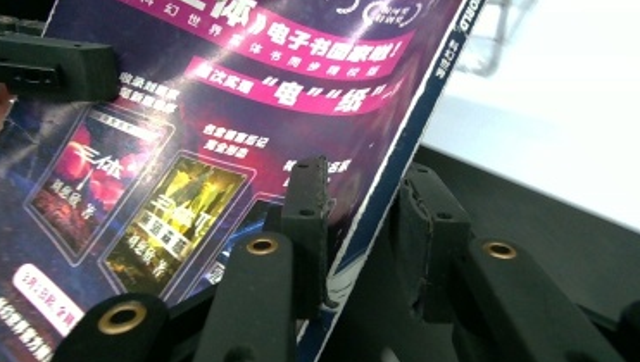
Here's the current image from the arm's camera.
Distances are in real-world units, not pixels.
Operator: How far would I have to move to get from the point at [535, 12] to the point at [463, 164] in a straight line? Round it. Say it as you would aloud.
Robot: Twenty-two centimetres.
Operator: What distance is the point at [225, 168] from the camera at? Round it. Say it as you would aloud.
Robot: Fifteen centimetres.
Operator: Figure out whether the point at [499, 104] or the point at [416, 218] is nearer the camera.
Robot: The point at [416, 218].
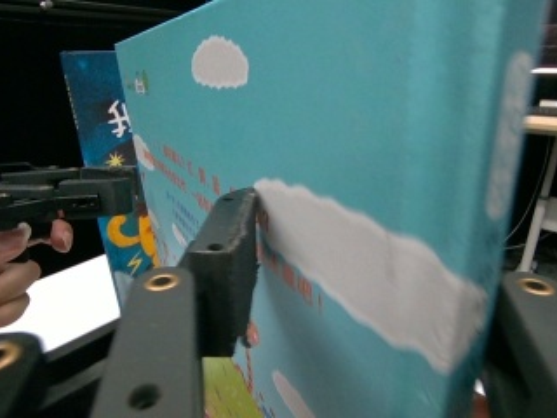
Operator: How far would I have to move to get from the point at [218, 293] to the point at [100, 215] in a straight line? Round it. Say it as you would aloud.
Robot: Nineteen centimetres.
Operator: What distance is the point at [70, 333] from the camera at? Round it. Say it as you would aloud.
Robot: Forty-four centimetres.
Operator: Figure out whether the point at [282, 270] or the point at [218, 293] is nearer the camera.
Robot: The point at [218, 293].
